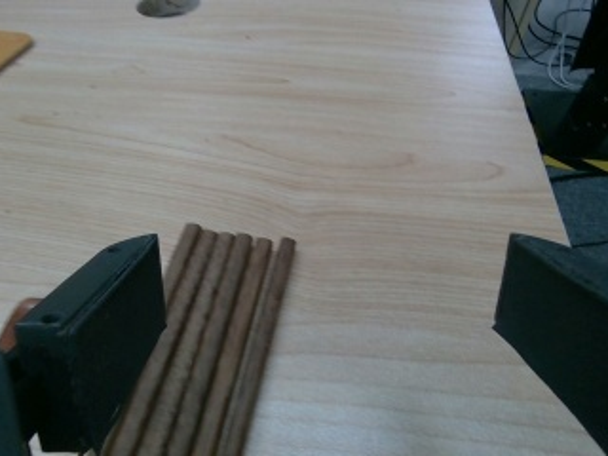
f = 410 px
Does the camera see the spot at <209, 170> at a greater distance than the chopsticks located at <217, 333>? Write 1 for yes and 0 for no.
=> 1
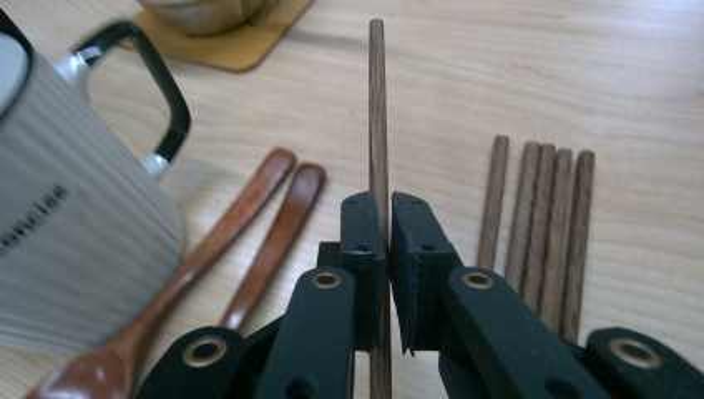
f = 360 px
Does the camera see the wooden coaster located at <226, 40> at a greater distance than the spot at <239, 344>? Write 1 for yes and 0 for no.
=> 1
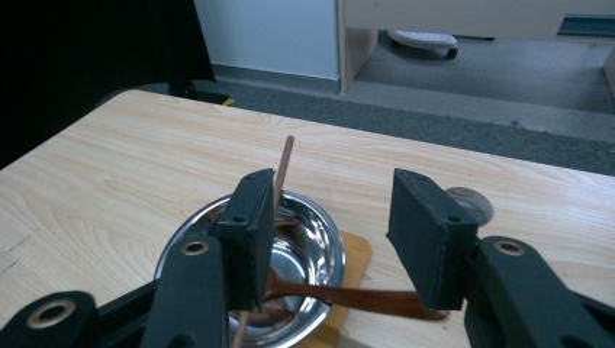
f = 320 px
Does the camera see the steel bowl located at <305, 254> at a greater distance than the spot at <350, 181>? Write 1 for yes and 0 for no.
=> 0
